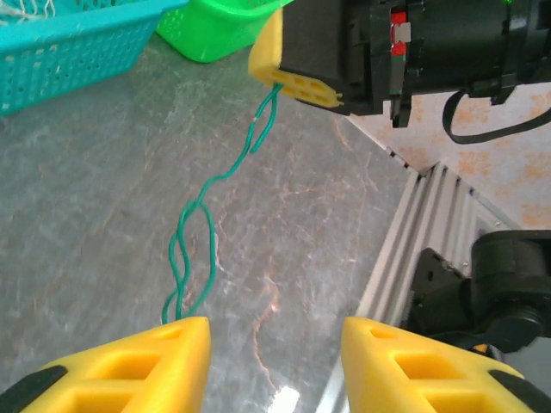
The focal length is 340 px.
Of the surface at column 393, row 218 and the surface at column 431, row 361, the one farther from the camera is the surface at column 393, row 218.
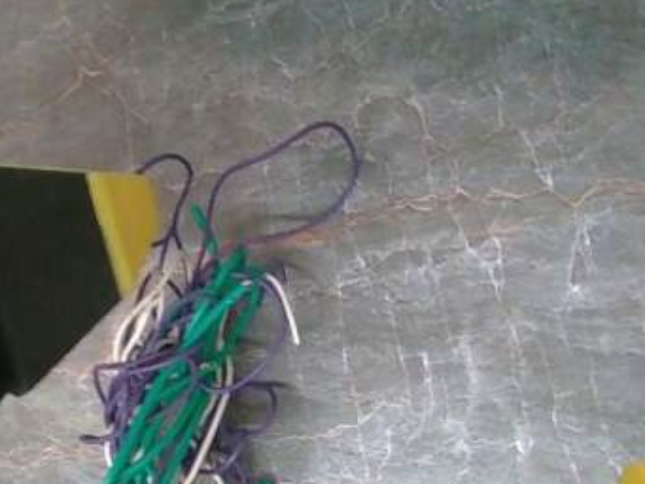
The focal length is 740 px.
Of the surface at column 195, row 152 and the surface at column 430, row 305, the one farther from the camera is the surface at column 195, row 152.
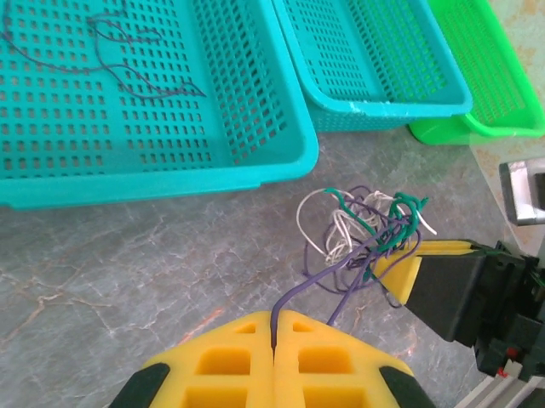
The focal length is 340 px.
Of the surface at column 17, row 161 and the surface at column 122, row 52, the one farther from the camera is the surface at column 122, row 52.
